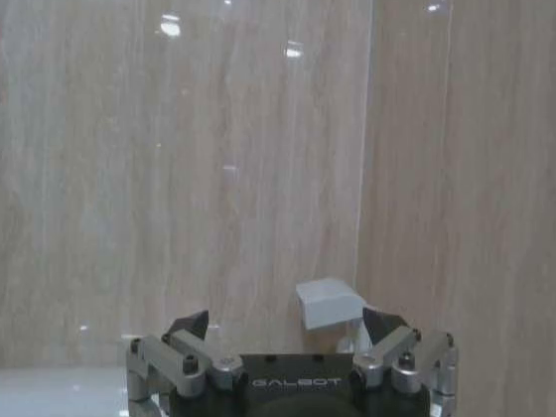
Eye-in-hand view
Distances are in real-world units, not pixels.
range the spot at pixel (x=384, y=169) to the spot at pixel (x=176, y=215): 396 mm
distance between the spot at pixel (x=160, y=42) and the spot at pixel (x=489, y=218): 560 mm
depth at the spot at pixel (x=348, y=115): 634 mm
